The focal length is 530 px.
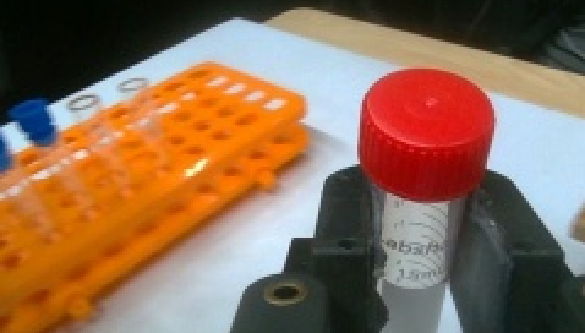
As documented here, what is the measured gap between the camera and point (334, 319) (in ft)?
0.245

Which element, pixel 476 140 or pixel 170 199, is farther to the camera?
pixel 170 199

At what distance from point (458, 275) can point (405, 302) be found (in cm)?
1.1

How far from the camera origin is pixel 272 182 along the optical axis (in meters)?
0.360

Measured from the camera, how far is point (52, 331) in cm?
30.9

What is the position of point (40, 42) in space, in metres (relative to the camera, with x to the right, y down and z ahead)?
(-0.464, -0.229, 1.062)

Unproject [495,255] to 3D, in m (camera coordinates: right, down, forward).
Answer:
(0.029, 0.013, 0.073)

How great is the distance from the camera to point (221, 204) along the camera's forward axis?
0.349m

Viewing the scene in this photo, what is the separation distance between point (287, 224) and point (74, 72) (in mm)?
923

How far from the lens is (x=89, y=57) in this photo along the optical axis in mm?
1148

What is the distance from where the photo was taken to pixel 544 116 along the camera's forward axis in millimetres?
382

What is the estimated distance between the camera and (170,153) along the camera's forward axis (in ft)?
1.128

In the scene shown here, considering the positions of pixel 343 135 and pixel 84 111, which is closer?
pixel 84 111

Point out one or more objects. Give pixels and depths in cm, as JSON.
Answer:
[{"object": "red-capped tube", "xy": [419, 246], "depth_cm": 8.2}]

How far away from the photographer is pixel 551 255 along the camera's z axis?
0.224ft

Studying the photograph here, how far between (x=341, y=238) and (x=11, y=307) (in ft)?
0.838

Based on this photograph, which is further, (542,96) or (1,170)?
(542,96)

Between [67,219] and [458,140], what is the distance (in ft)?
0.940
